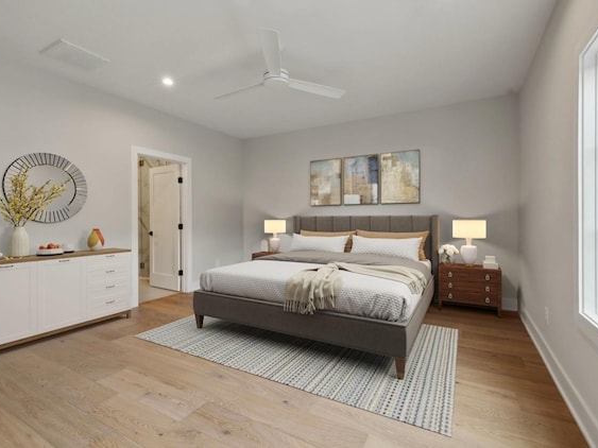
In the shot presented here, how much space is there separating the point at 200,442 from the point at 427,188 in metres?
3.80

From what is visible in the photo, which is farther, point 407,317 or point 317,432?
point 407,317

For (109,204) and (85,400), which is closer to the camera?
(85,400)

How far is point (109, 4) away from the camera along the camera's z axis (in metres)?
2.11

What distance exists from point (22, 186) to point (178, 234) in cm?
205

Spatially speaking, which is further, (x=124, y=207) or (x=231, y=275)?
(x=124, y=207)

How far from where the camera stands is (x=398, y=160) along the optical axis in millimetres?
4165

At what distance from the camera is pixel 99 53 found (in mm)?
2721

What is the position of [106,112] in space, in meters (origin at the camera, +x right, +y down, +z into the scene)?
(-2.34, -1.37, 3.56)

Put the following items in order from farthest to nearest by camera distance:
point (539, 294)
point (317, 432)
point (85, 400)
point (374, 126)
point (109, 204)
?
point (374, 126)
point (109, 204)
point (539, 294)
point (85, 400)
point (317, 432)

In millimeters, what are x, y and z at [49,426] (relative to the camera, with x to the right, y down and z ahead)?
(-1390, 1130, 1633)

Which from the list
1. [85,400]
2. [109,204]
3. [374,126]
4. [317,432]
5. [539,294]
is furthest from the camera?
[374,126]

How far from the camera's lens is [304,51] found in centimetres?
262

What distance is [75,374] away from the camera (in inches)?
85.6

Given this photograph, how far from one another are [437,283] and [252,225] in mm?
3383

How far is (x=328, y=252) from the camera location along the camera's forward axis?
384 centimetres

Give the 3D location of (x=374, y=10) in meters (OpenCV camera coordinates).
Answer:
(0.56, -1.58, 2.09)

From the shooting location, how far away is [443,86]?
330 centimetres

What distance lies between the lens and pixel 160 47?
261 cm

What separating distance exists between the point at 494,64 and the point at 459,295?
2.54m

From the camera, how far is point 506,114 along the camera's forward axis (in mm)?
3517

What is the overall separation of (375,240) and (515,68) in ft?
7.68

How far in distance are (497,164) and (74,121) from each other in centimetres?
509
